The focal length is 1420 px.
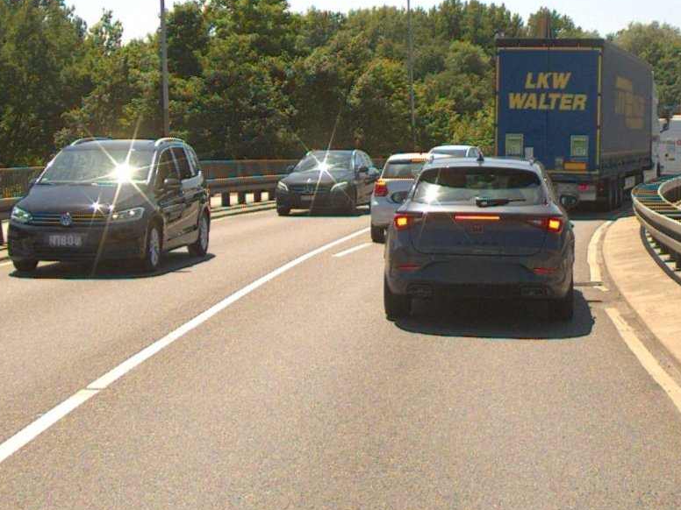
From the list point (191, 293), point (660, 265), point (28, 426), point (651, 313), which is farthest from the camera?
point (660, 265)

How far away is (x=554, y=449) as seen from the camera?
291 inches

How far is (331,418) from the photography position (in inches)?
328

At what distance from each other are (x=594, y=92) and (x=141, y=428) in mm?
26420

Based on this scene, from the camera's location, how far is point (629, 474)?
22.7ft

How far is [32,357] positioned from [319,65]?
51.2 m

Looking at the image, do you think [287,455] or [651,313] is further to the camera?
[651,313]

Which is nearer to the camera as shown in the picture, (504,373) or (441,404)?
(441,404)

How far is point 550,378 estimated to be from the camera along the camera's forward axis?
9.77 meters

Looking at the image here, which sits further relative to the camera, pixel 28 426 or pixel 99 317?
pixel 99 317

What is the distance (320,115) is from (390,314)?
48771mm

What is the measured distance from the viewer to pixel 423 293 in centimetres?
1205

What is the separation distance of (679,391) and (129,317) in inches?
232

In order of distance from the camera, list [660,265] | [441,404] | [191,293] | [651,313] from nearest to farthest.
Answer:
1. [441,404]
2. [651,313]
3. [191,293]
4. [660,265]

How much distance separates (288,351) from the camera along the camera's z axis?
11.0 metres

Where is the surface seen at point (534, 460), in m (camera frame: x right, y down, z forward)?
(0.99, 1.00, 7.29)

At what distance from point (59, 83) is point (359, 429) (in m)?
66.1

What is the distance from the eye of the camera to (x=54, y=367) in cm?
1027

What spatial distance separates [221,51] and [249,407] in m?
53.0

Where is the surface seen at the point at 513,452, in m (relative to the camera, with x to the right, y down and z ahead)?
(0.90, 0.97, 7.37)

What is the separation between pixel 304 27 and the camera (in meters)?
67.2

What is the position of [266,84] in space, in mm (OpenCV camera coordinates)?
(-3167, -6942, 60123)

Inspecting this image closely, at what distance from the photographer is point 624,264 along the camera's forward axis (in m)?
18.3
